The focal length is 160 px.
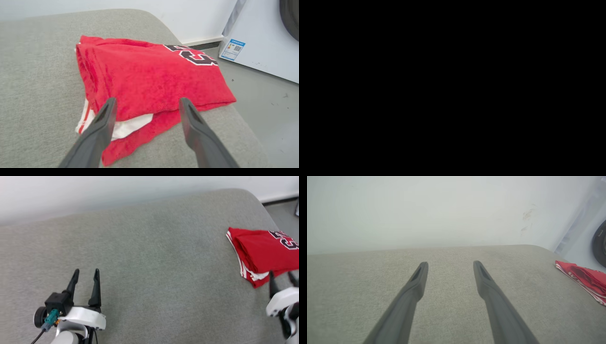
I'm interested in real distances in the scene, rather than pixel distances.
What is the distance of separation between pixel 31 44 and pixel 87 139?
26.8cm

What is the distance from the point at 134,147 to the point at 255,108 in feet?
2.024

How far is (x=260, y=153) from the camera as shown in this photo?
186 mm

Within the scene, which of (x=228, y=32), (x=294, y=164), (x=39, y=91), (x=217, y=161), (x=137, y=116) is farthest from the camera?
(x=228, y=32)

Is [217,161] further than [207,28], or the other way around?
[207,28]

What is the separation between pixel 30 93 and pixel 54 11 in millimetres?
446

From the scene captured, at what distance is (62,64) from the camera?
234 millimetres

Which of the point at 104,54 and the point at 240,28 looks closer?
the point at 104,54

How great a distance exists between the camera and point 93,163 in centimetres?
7.0

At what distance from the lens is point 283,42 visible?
2.158ft

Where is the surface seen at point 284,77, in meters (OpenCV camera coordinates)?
(0.634, -0.031, 0.730)

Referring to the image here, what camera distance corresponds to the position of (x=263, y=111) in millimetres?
599

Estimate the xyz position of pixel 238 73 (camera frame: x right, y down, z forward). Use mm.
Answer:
(410, -47, 726)

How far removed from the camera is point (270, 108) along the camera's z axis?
0.612 meters

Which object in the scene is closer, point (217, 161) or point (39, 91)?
point (217, 161)

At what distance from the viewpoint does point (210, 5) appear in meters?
0.728

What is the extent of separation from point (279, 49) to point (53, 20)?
839mm

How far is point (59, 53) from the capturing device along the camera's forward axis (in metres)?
0.250

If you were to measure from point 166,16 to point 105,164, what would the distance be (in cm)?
66.8

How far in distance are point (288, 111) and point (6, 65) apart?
2.862 feet

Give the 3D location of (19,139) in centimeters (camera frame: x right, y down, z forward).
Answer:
(-13.8, 5.9, 15.5)

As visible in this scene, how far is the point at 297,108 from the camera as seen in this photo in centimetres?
62.8

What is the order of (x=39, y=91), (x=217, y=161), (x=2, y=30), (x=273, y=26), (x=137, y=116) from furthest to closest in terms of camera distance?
(x=273, y=26)
(x=2, y=30)
(x=39, y=91)
(x=137, y=116)
(x=217, y=161)
